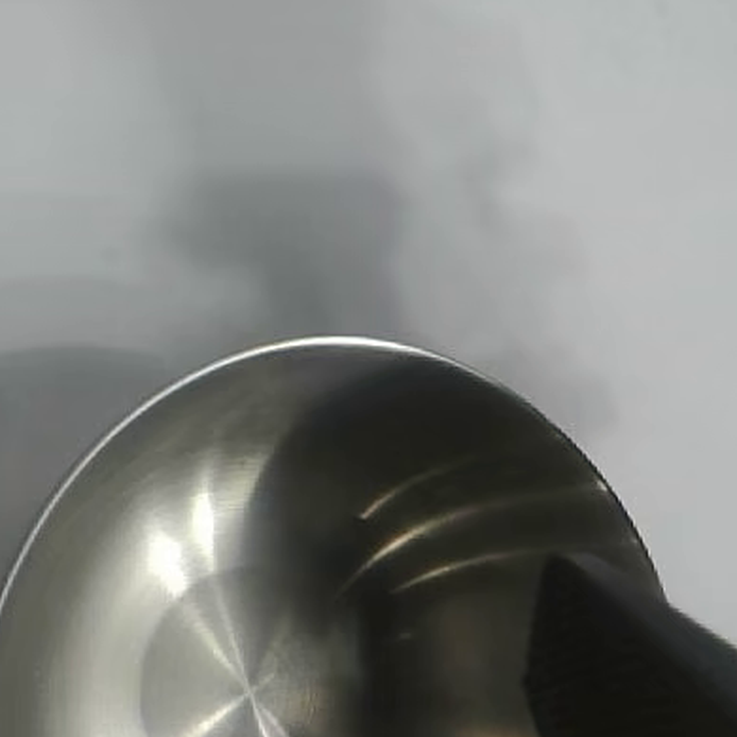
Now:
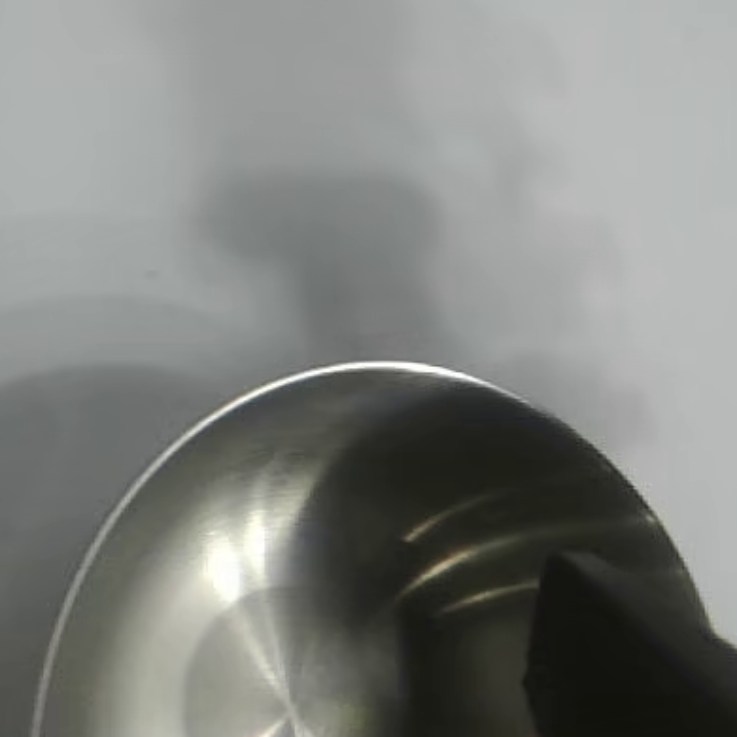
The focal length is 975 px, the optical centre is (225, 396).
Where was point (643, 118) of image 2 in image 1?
[605, 92]
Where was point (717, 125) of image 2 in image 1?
[680, 99]
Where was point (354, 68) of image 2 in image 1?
[310, 45]
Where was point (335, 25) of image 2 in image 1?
[290, 1]
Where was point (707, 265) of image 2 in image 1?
[670, 240]
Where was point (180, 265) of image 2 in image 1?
[133, 245]
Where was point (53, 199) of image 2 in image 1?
[2, 180]
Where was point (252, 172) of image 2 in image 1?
[206, 151]
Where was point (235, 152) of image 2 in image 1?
[188, 130]
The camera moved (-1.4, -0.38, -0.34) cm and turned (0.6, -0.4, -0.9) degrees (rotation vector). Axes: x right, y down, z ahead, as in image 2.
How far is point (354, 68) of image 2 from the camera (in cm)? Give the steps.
Same point in image 1: (310, 45)
Lens distortion: small
Without the rotation = (310, 45) rotated by (-0.6, 0.4, 0.9) degrees = (322, 58)
Parallax in x = 322 - 354 = -32 px
Pixels from centre = 322 - 225 = 97 px
Depth = (focal length * move right - pixels from centre * move ahead) / parallax = (975 * (-1.4) - 97 * (-0.34)) / (-32) = (-1365 - (-32.98)) / (-32) = -1332.02 / (-32) = 41.6 cm
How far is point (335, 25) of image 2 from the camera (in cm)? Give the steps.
Same point in image 1: (290, 1)
Lens distortion: small
Without the rotation = (290, 1) rotated by (-0.6, 0.4, 0.9) degrees = (303, 14)
Parallax in x = 303 - 335 = -32 px
Pixels from centre = 303 - 225 = 78 px
Depth = (focal length * move right - pixels from centre * move ahead) / parallax = (975 * (-1.4) - 78 * (-0.34)) / (-32) = (-1365 - (-26.52)) / (-32) = -1338.48 / (-32) = 41.8 cm
